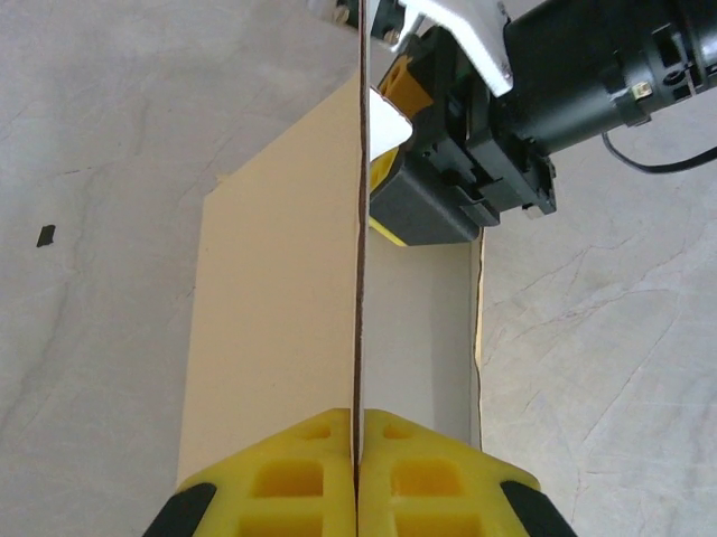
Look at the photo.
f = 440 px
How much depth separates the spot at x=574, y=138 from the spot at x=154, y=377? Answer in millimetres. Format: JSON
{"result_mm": 88}

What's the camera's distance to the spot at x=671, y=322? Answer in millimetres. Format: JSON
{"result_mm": 278}

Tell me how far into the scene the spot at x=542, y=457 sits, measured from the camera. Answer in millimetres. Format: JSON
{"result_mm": 257}

